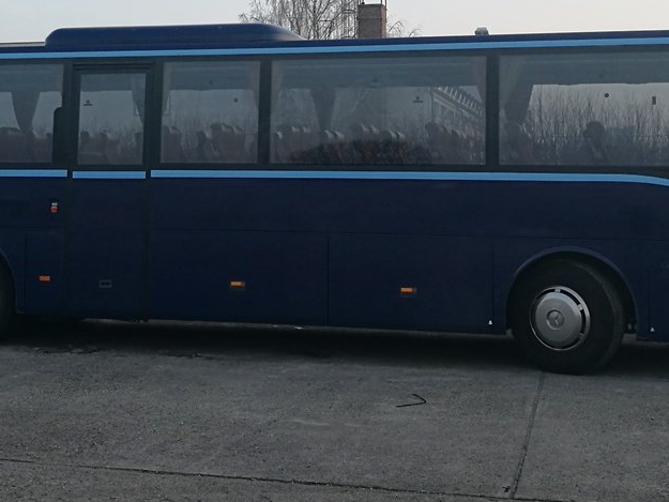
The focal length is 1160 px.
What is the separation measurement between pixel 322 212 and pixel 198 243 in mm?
1301

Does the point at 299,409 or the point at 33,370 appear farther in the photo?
the point at 33,370

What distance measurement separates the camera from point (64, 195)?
38.1ft

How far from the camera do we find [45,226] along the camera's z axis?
11.7 meters

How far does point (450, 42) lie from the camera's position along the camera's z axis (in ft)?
34.7

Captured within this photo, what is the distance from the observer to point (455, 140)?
1052 cm

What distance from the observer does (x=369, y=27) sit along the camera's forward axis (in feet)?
127

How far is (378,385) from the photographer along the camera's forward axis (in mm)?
9600

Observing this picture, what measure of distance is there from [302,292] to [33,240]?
287cm

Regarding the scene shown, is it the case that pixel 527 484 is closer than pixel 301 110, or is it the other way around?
pixel 527 484

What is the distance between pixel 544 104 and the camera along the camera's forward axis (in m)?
10.3

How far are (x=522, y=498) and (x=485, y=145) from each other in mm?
4885

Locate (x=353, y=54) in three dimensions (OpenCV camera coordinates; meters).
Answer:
(0.18, -1.86, 10.86)

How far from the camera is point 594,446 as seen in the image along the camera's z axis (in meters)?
7.30

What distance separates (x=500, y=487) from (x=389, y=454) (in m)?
0.97

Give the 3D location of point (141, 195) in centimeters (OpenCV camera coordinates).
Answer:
(-190, -55, 1145)

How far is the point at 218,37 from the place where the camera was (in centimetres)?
1138

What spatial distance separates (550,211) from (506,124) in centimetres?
87

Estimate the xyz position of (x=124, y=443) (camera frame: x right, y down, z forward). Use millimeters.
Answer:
(-1310, 1198, 7337)

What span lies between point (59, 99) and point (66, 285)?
1.89m

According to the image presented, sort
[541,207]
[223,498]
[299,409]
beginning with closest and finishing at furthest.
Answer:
[223,498] < [299,409] < [541,207]

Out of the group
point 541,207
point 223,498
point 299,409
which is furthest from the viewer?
point 541,207

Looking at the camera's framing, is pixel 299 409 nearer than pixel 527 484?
No
